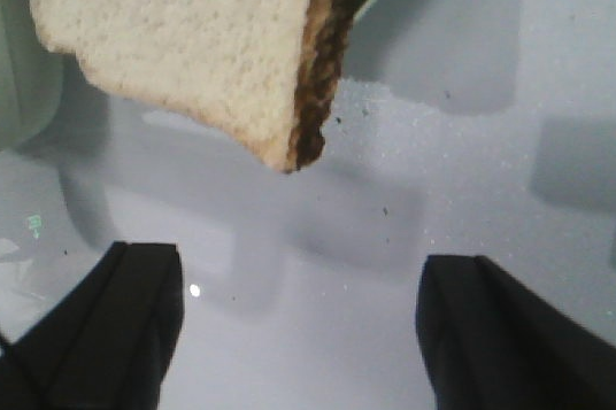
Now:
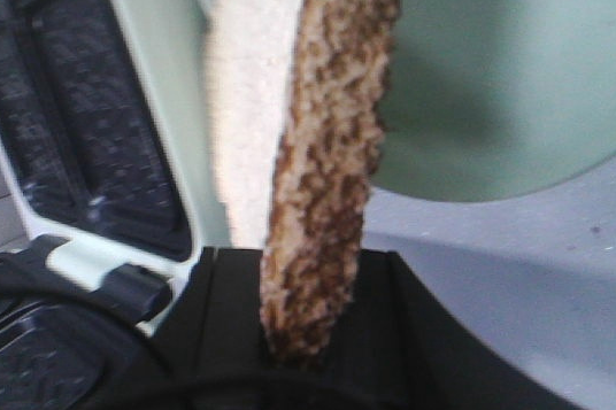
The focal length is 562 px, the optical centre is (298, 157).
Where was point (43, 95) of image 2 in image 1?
out of view
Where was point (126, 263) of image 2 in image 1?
out of view
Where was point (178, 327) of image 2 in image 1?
on the gripper
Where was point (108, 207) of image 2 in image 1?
out of view
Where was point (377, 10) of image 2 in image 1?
moved
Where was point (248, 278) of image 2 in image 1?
on the gripper
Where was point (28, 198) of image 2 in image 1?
out of view
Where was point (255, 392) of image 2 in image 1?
on the gripper
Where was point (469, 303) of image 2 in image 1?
[247, 196]
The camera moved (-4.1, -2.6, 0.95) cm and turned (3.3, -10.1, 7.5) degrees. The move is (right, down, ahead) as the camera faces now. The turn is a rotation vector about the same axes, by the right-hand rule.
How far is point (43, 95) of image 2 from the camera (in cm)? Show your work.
Same point in image 1: out of view, so can't triangulate
Depth by eye ≈ 30.6 cm
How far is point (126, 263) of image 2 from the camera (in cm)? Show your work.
Same point in image 1: out of view, so can't triangulate
Depth by eye ≈ 28.0 cm
